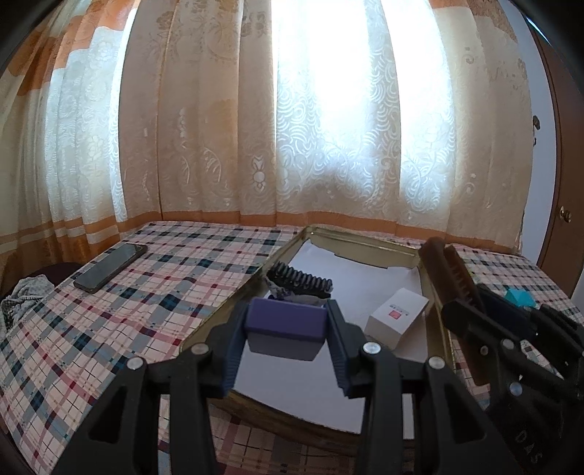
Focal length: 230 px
From the lens, the small white box at <398, 316> is about 19.7 cm away.
The straight-line distance between the dark phone at <111, 267> and the small white box at <398, 316> is 42.6 cm.
As the crow flies, the plaid cloth at <120, 314> to the black comb at <299, 281> is 22.7 cm.
Along the depth axis, pixel <166, 112> lies beyond the dark phone at <111, 267> by 10.2 cm.
Measured from the camera, the black comb at <299, 281> is 22.7 cm away.
The camera sees the purple block at <284, 325> at a depth of 9.8 cm.
Between pixel <166, 112> and the purple block at <284, 325>, the distance is 54.8 cm.
